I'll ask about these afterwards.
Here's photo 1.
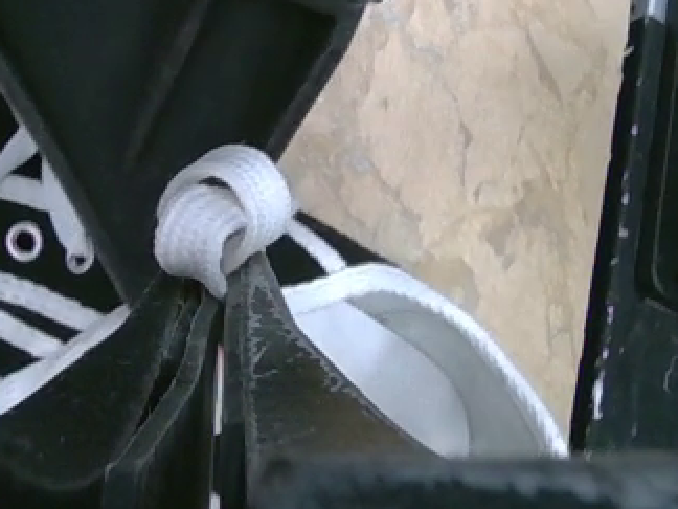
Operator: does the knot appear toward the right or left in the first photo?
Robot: left
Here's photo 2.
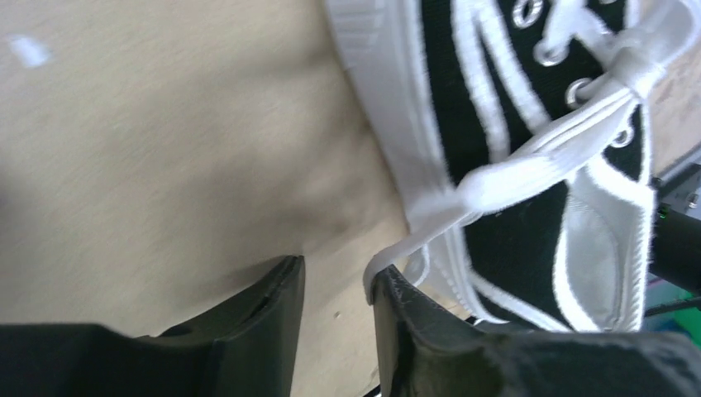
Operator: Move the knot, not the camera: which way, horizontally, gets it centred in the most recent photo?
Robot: left
